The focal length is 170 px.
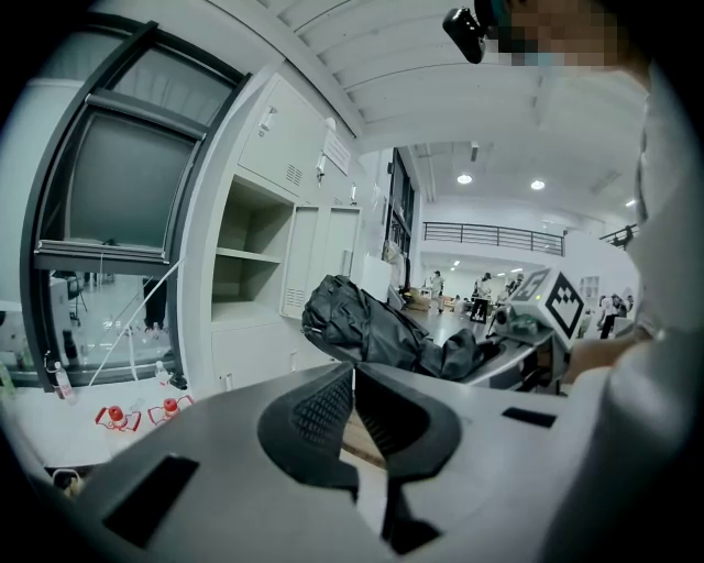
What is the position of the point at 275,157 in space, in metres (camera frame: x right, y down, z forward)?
(-0.264, -0.419, 0.461)

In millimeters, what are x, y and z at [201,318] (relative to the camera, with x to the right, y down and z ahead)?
(-402, 101, 346)

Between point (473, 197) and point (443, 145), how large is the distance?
2633 mm

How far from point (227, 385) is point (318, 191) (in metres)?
0.813

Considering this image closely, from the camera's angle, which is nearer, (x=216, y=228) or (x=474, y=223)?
(x=216, y=228)

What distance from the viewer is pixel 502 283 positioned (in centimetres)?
481.5

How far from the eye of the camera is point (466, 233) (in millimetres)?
5507

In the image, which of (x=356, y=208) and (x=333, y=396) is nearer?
(x=333, y=396)

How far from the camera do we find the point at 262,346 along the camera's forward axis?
52.5 cm

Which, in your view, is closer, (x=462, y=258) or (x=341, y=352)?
(x=341, y=352)

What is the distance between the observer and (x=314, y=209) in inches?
22.60

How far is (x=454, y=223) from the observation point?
559.7 centimetres

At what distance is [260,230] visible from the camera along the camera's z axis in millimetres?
725

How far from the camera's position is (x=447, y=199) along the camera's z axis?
5.708m

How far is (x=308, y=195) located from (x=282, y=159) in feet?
0.568

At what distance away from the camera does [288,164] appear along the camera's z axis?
1.680 ft

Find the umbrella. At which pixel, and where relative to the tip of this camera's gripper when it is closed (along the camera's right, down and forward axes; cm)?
(369,330), offset (0.7, -0.7, 3.9)

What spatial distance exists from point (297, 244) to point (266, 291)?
25.6 centimetres
